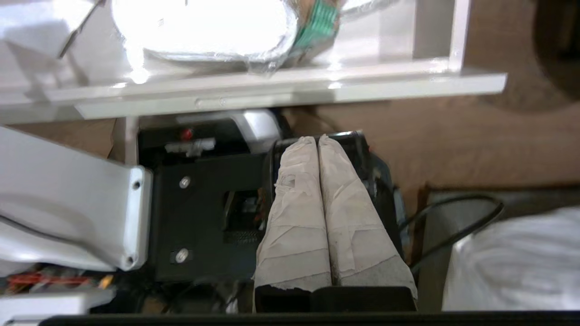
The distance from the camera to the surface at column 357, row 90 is 331 mm.
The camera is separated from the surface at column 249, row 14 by 379 mm.
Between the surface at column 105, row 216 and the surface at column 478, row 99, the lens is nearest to the surface at column 105, row 216.
